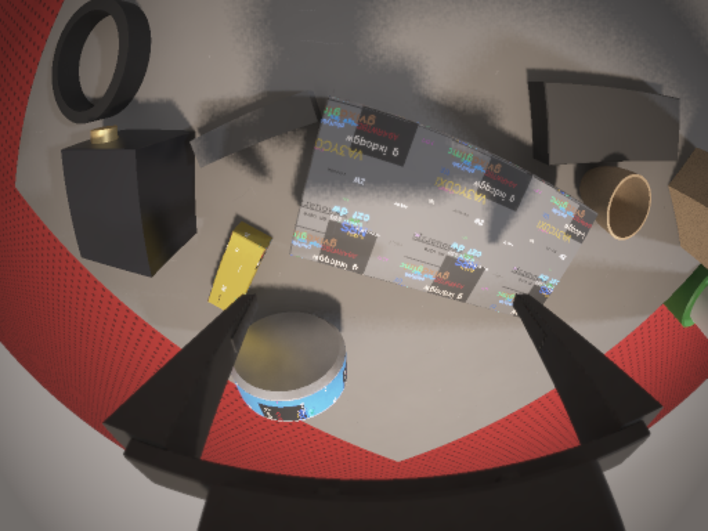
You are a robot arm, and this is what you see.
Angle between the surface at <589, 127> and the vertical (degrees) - 90 degrees
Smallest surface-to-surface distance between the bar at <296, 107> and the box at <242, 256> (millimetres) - 46 mm
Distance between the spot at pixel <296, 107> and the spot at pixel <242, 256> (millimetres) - 103 mm
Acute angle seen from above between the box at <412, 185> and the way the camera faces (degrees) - 78 degrees
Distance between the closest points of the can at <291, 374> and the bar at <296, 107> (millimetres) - 121 mm
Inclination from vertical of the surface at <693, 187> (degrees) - 0 degrees
